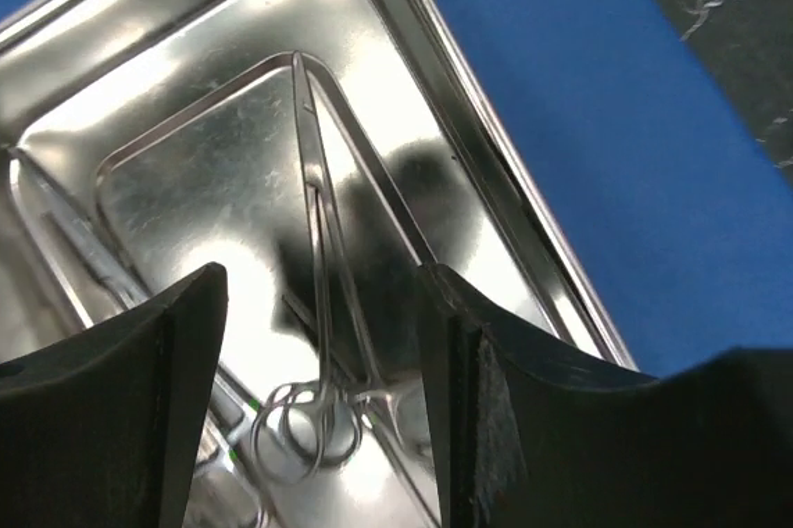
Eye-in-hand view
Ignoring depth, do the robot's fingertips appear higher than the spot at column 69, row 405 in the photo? yes
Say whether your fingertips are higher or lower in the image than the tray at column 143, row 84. lower
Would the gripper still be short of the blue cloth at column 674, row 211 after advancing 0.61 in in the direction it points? yes
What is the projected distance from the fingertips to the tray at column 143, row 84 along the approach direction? about 7.0 cm
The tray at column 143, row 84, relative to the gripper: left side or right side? left
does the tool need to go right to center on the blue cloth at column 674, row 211 yes
